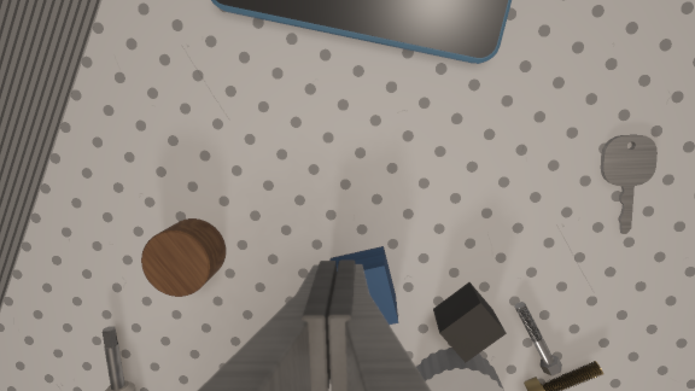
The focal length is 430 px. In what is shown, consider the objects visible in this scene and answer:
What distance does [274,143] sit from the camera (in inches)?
8.89

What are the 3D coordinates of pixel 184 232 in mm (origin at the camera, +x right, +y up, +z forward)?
(-80, -18, 214)

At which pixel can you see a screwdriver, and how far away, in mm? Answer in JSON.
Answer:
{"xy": [120, 386], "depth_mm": 248}

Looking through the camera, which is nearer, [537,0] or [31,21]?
[537,0]

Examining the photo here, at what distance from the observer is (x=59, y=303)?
0.831 feet

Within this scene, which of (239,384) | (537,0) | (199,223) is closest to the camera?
(239,384)

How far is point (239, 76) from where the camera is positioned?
0.220m

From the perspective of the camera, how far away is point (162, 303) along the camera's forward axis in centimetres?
24.9

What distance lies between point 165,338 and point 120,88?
0.464 ft

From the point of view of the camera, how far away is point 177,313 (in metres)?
0.249

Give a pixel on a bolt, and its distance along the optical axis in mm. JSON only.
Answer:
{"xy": [547, 359], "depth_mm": 231}

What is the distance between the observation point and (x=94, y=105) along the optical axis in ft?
0.750

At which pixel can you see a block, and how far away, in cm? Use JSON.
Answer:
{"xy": [467, 322], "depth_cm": 21.0}

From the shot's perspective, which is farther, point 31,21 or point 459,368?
point 31,21

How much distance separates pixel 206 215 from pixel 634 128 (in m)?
0.225

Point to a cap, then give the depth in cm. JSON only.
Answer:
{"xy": [462, 380], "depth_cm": 22.4}

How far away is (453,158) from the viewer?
221 millimetres

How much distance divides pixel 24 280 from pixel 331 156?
0.191 meters

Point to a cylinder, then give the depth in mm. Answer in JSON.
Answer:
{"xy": [184, 257], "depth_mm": 215}

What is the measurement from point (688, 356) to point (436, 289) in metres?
0.143

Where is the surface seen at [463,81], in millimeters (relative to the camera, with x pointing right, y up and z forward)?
(58, 57, 213)

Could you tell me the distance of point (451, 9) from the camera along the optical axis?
0.199 metres

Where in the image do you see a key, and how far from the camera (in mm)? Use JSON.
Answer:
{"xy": [628, 169], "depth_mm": 212}
